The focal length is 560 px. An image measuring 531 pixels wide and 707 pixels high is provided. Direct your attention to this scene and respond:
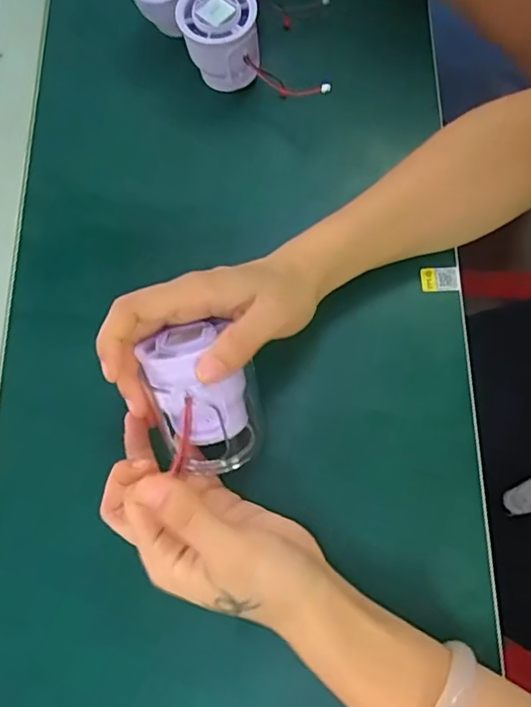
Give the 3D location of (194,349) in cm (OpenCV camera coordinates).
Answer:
(-3.4, -0.2, 27.7)

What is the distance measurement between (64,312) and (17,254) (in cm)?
5.3

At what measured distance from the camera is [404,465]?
336 millimetres

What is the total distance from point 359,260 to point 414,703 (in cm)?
22.7

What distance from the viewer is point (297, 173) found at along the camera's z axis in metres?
0.40

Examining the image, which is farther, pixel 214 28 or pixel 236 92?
pixel 236 92

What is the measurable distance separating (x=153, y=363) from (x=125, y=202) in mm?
157

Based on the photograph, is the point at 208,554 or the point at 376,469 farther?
the point at 376,469

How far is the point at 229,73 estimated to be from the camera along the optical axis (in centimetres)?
38.5

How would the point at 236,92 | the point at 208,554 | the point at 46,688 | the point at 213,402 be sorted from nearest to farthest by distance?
the point at 208,554 → the point at 213,402 → the point at 46,688 → the point at 236,92

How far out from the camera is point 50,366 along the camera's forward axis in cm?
36.7

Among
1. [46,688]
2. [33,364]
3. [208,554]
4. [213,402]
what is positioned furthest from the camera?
[33,364]

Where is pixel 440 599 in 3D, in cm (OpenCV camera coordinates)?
(9.7, 13.5, 31.4)

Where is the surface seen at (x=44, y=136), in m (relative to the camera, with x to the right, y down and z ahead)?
(-0.161, -0.159, 0.409)

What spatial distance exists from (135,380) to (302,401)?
0.11 metres

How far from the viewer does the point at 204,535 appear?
24.4cm

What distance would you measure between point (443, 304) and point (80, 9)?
1.181ft

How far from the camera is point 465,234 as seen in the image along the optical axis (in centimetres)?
35.5

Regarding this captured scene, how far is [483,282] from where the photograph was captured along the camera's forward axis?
3.255 ft

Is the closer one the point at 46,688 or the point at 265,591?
the point at 265,591

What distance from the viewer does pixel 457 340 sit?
1.171 feet

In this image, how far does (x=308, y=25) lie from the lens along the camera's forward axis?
0.42 meters

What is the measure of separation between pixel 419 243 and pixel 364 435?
124mm
